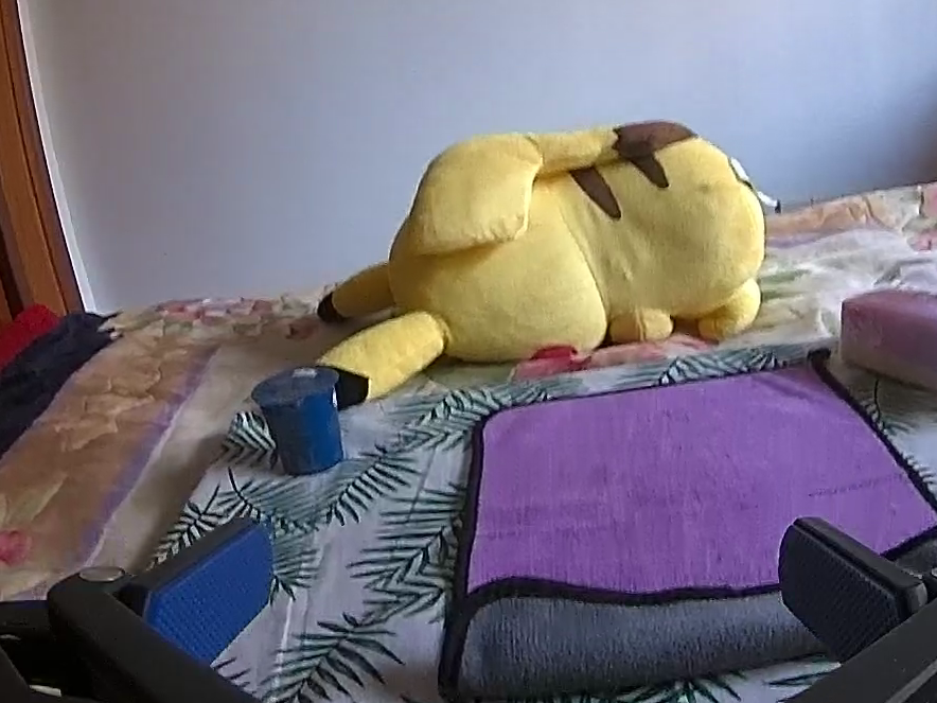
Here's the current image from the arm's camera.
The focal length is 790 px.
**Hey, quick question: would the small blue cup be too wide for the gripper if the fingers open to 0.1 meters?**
No

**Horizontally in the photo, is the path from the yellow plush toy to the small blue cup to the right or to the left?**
left

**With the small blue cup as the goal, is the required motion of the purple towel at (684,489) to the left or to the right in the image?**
left

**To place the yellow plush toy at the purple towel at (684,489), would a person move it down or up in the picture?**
down

